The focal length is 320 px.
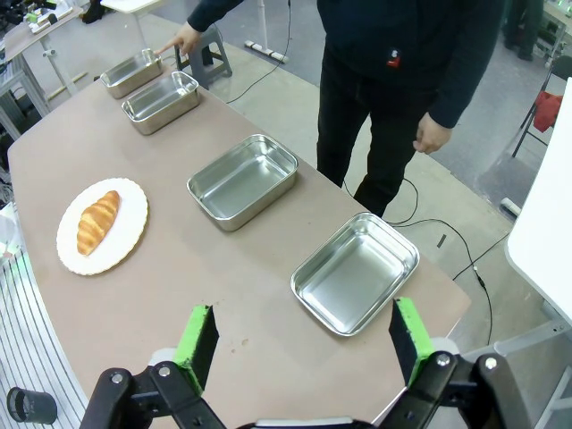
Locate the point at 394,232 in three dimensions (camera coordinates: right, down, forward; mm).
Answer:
(173, 19, 498)

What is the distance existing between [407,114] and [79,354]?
3.016ft

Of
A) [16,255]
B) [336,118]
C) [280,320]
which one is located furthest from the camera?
[336,118]

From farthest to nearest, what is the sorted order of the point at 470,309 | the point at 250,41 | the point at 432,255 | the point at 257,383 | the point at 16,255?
the point at 250,41 > the point at 432,255 > the point at 470,309 > the point at 16,255 > the point at 257,383

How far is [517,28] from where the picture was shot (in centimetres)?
254.9

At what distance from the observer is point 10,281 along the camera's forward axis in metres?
0.654

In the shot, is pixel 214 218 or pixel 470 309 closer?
pixel 214 218

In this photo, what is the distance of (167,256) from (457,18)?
2.290 ft

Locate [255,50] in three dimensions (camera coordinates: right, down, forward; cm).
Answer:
(-27.2, -147.0, 251.8)

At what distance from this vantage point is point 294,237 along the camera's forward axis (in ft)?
1.826

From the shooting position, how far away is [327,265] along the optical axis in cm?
51.9

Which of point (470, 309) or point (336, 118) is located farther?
point (470, 309)

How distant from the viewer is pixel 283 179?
558 mm

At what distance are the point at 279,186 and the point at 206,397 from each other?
367 millimetres

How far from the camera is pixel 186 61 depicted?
92.25 inches

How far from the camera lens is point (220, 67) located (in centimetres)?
226.5

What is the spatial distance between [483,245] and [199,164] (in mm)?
1479

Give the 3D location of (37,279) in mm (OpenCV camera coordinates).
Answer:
(-527, 124, 530)

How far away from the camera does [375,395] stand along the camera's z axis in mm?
413

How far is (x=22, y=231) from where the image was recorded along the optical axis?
0.597 m

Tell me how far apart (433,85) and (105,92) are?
0.933 meters

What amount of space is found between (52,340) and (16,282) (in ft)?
0.743
